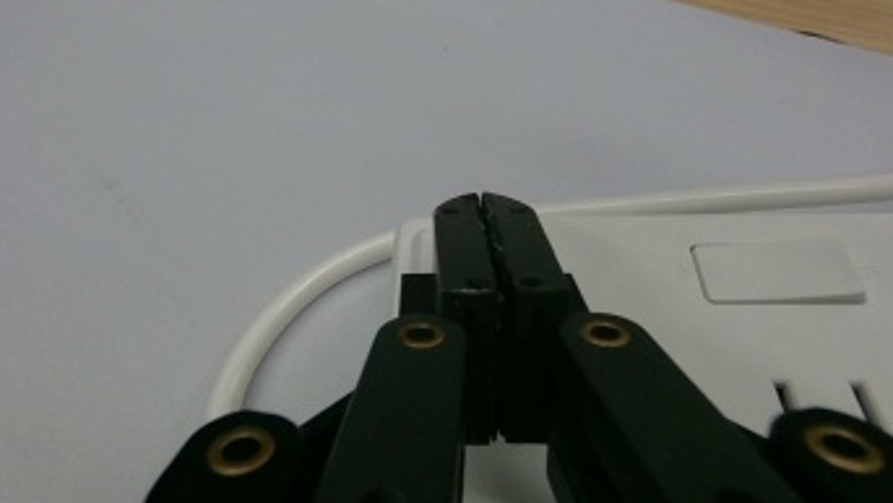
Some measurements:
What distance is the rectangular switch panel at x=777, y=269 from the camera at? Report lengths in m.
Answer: It's about 0.111 meters away.
